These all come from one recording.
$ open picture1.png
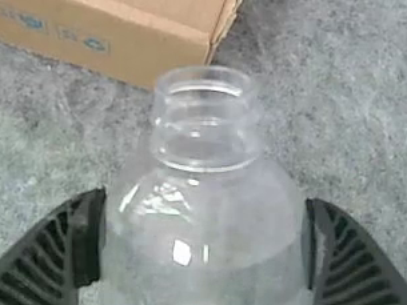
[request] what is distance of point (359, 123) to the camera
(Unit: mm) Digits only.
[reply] 269
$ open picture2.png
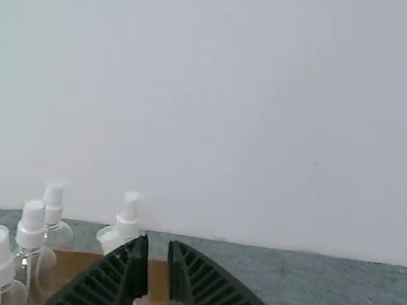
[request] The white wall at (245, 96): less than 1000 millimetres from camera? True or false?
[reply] True.
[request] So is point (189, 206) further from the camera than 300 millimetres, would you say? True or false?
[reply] True.
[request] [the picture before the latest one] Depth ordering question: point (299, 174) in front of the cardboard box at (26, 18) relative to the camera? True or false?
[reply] False.
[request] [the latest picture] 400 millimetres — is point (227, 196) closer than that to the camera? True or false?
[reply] False.
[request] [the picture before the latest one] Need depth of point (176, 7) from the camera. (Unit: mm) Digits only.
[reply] 279
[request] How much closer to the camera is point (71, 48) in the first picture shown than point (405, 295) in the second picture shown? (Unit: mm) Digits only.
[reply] 261
